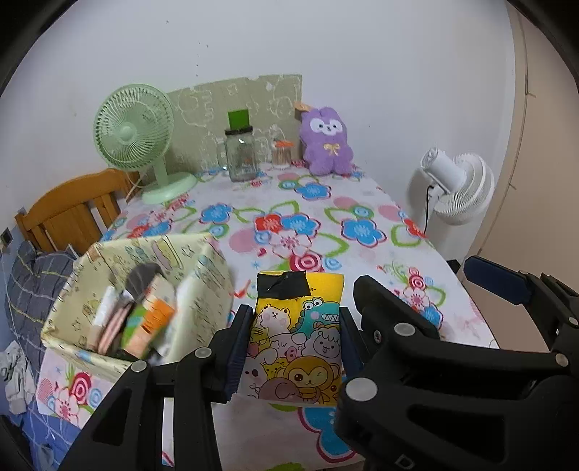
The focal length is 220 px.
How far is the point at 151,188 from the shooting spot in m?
0.53

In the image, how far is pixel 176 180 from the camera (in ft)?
1.80

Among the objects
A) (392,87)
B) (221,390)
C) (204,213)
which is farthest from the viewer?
(392,87)

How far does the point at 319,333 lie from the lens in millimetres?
105

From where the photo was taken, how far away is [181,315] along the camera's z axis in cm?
14.6

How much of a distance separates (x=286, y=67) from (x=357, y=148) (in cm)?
35.3

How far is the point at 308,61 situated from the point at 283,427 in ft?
2.54

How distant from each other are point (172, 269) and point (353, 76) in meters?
0.70

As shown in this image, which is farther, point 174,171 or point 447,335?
point 174,171

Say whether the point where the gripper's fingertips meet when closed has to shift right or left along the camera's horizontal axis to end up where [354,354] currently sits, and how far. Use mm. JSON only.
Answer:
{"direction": "right", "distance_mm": 24}

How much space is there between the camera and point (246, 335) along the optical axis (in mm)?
100

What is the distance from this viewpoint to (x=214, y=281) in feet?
0.68

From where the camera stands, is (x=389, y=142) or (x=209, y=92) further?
(x=389, y=142)

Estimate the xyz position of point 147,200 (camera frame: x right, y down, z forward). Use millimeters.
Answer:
(-391, -143, 500)

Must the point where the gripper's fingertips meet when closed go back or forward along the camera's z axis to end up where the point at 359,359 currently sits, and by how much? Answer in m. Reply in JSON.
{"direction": "back", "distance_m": 0.058}

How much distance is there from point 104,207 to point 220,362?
884 mm

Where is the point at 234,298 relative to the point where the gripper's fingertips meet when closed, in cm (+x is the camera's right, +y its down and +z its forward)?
(-7.3, 2.3, 14.6)

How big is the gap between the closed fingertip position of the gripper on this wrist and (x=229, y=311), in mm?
146

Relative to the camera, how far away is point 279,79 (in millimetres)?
496

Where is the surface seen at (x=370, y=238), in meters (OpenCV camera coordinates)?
(0.133, -0.026, 0.360)

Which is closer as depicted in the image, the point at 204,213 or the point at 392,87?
the point at 204,213

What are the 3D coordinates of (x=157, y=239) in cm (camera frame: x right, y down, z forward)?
(-15.1, -1.6, 21.7)

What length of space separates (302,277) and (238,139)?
0.48 metres

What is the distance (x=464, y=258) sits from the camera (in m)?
1.12

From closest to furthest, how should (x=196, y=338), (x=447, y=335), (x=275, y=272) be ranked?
1. (x=275, y=272)
2. (x=196, y=338)
3. (x=447, y=335)

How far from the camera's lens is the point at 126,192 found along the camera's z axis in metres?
0.58

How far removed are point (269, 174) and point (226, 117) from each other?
0.763 feet
